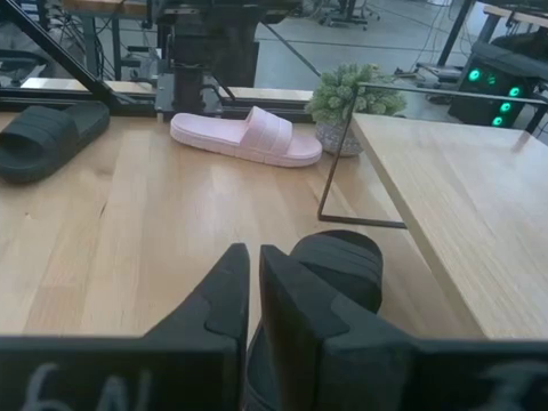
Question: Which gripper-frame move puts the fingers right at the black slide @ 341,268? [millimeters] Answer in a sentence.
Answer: The arm brings its fingertips to the black slide @ 341,268 by translating the gripper 95 mm to the right, 111 mm down and 189 mm forward.

